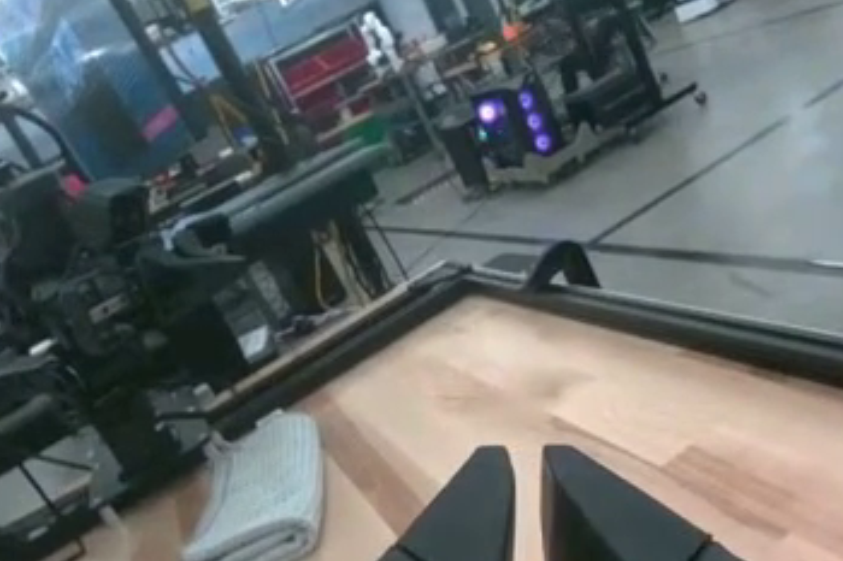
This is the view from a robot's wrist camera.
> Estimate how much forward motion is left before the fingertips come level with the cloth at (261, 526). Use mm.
Close to 340mm.
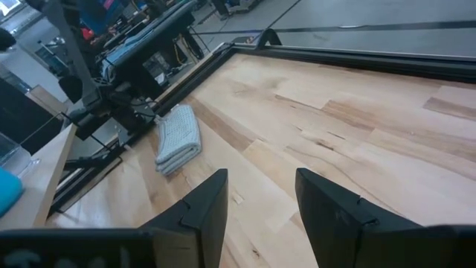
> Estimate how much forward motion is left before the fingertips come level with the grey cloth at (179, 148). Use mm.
Close to 325mm.
